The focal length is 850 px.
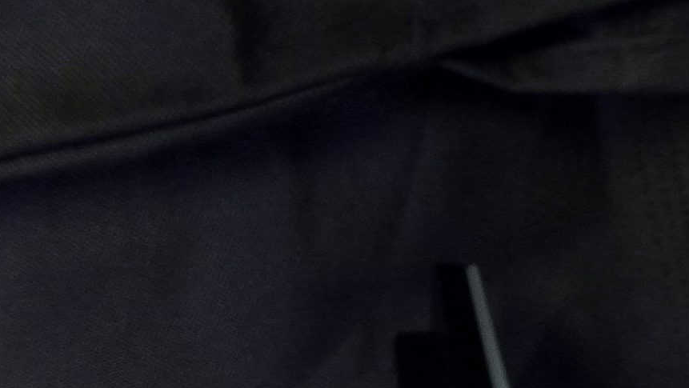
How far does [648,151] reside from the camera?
0.532 ft

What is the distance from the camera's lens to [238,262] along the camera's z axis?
0.170 meters

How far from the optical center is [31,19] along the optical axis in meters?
0.159

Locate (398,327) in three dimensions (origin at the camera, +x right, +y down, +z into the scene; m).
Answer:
(0.011, 0.028, 0.175)

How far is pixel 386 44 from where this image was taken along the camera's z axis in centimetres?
15.6

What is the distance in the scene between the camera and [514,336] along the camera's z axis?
0.170m

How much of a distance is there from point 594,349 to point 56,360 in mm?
113

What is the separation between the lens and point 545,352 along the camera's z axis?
170 millimetres

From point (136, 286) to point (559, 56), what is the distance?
0.095 meters

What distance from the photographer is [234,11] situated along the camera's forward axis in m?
0.157

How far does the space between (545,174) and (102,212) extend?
0.088 meters

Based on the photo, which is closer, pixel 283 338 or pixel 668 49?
pixel 668 49

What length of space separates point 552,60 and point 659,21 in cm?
2.0

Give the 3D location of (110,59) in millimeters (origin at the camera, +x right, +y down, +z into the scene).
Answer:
(-42, -24, 157)

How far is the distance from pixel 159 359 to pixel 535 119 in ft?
0.300

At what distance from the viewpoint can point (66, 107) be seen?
0.158 meters

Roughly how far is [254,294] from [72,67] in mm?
55

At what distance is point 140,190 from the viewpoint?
16.9 centimetres

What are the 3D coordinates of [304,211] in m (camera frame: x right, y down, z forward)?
(-0.008, 0.004, 0.168)
